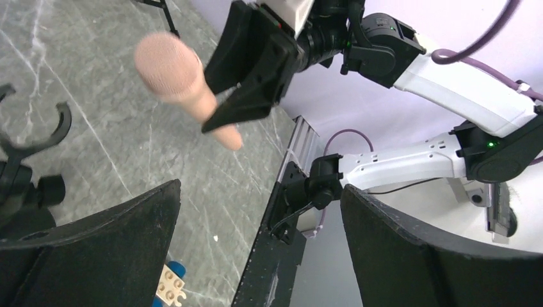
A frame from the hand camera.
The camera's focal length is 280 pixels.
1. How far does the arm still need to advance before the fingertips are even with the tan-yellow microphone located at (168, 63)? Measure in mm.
105 mm
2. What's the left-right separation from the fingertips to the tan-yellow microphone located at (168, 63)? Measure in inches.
left by 2.9 in
